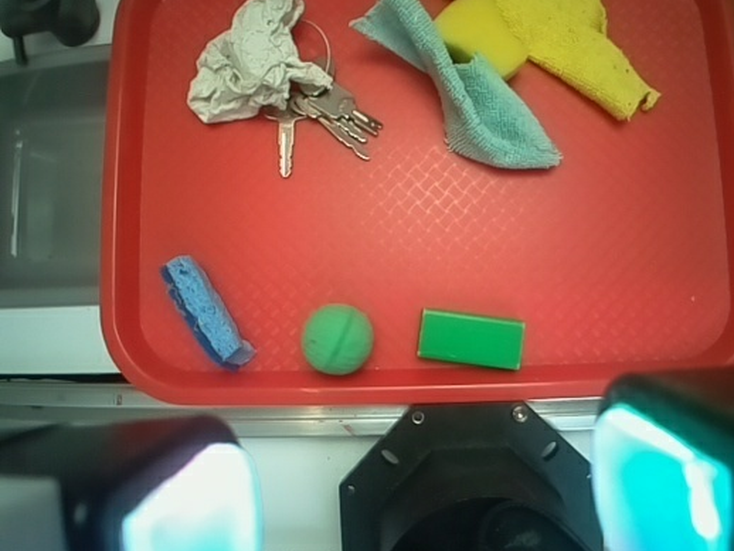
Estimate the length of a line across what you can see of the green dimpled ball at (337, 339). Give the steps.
True size ≈ 3.9 cm
Edges: (337, 305), (337, 374)
Size in the image = 374 - 305 = 69 px
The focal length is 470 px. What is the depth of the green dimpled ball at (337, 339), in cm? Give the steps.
Distance from the camera = focal length * true size / size in the image = 470 * 3.9 / 69 = 26.6 cm
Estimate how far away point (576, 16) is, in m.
0.279
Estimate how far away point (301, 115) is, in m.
0.289
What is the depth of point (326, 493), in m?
0.284
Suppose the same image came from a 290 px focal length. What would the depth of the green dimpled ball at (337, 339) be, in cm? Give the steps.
Distance from the camera = focal length * true size / size in the image = 290 * 3.9 / 69 = 16.4 cm
